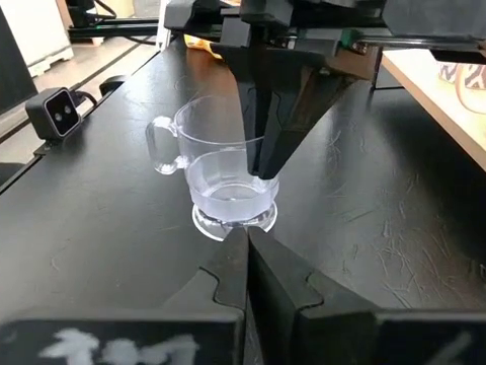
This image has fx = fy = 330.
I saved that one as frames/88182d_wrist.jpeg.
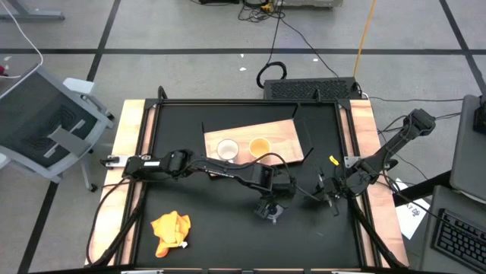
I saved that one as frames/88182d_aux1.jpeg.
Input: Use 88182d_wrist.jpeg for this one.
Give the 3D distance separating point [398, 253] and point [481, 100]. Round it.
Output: 16 cm
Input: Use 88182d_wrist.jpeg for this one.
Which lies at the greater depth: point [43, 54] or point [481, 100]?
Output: Point [43, 54]
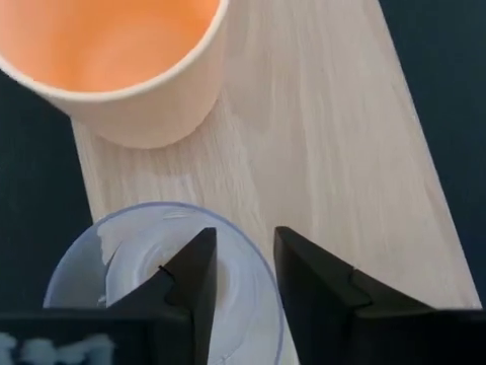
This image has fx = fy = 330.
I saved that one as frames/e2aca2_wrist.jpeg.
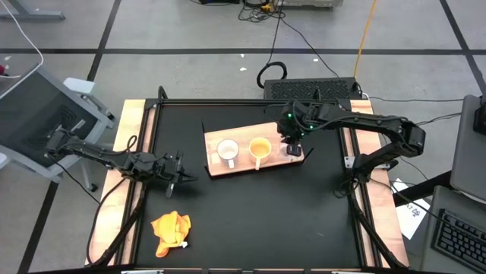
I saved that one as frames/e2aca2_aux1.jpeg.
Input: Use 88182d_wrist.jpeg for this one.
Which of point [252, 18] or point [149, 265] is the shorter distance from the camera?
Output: Point [252, 18]
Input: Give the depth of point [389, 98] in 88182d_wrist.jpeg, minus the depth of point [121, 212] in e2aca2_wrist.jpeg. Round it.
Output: 23 cm
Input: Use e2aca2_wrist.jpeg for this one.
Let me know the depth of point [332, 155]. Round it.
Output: 20 cm
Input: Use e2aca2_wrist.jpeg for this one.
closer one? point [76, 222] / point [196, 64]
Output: Point [196, 64]
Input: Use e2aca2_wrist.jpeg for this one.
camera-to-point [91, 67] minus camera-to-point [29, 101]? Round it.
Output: -4 cm
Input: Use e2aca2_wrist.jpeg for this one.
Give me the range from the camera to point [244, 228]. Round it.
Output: 19 cm
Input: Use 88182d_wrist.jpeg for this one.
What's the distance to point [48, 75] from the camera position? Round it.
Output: 260 cm
